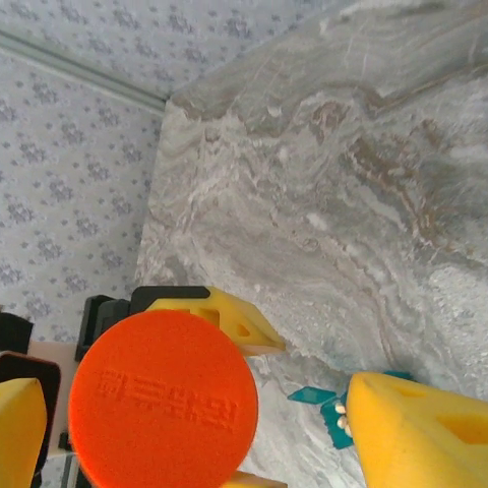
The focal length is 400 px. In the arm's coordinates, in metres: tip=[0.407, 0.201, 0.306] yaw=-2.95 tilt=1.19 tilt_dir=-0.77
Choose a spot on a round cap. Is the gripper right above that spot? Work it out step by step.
Round cap: pixel (164, 404)
Where the gripper would land: (226, 395)
Gap right in the picture ≈ -0.012 m
Gap up in the picture ≈ -0.002 m
Picture right, in the arm's axes = (cos(yaw), sin(yaw)) = (cos(-2.95), sin(-2.95)) = (-0.982, -0.190)
Picture up, in the arm's axes = (-sin(yaw), cos(yaw)) = (0.190, -0.982)
Move = gap right × picture right + gap up × picture up = -0.012 × (-0.982, -0.190) + (-0.002) × (0.190, -0.982) = (0.011, 0.004) m
New position = tip + move = (0.407, 0.201) + (0.011, 0.004) = (0.418, 0.205) m
Length of the move = √(0.011² + 0.004²) = 0.012 m
Lined up (within 0.02 m)? 0.012 < 0.02, so yes
